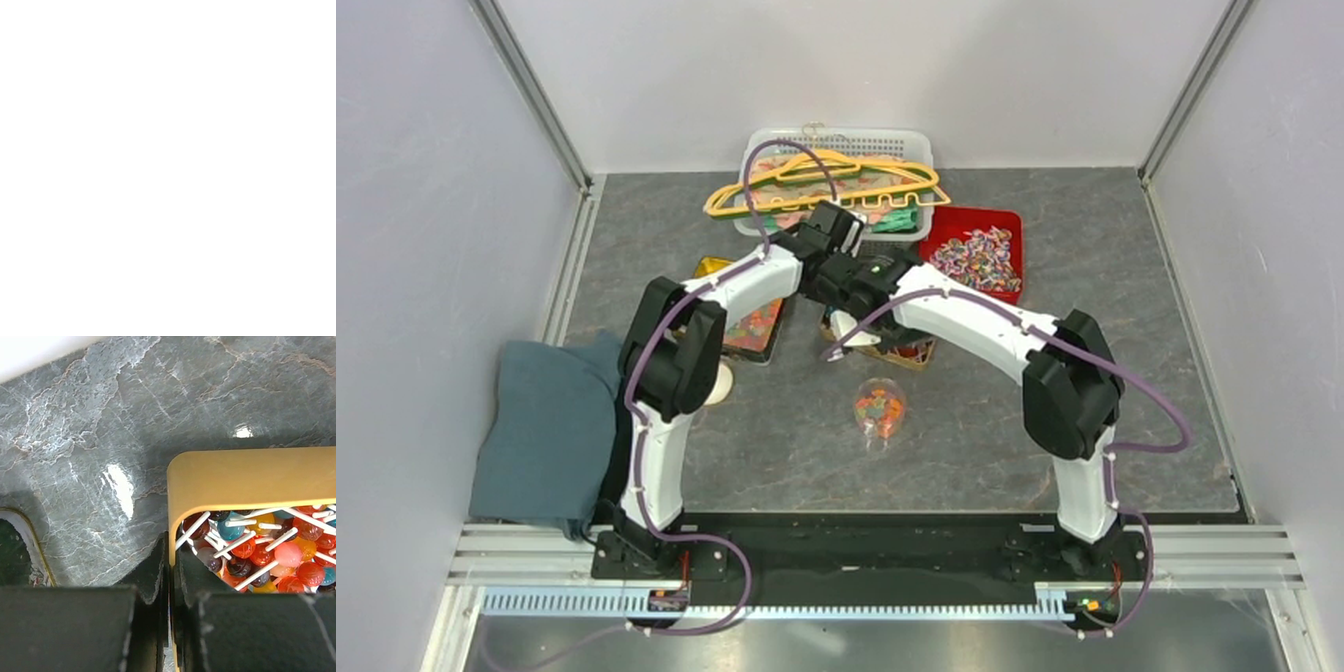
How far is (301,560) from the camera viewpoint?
5.87 inches

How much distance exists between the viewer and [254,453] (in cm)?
14.5

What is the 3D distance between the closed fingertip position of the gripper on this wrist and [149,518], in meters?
0.027

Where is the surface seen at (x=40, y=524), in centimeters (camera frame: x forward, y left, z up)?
(17.0, 7.8, -1.3)

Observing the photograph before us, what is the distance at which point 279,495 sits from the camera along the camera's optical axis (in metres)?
0.101

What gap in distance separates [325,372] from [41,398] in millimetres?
152

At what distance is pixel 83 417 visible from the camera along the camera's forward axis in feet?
0.493

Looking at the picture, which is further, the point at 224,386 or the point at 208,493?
the point at 224,386

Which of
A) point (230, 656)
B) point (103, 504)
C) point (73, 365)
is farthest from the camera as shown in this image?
point (103, 504)

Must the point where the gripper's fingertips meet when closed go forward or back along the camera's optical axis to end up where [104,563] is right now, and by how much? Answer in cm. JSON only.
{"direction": "forward", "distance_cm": 3.0}

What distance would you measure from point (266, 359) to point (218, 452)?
0.178 feet

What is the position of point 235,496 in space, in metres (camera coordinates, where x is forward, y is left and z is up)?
(0.102, -0.025, 0.003)

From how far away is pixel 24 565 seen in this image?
0.155m

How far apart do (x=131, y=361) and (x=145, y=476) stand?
0.061 metres

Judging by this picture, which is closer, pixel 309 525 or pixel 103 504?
pixel 309 525

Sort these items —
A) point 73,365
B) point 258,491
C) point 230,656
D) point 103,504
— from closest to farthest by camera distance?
1. point 230,656
2. point 258,491
3. point 73,365
4. point 103,504

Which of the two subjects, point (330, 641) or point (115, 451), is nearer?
point (330, 641)

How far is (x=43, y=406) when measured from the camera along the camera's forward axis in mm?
148

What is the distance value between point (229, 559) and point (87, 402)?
11.5 centimetres

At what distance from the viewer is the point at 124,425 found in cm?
15.2

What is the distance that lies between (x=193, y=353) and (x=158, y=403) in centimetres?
3.1

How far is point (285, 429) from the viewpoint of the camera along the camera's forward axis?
0.153 m

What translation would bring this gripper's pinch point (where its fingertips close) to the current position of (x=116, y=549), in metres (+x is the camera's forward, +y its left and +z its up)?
(0.027, 0.036, -0.010)

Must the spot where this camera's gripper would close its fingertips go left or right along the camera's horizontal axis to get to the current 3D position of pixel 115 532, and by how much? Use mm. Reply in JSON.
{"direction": "left", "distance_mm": 35}

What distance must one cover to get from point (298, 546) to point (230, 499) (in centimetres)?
7.2

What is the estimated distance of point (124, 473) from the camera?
16.0cm

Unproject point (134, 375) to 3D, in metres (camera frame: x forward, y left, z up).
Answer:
(0.144, 0.018, 0.067)
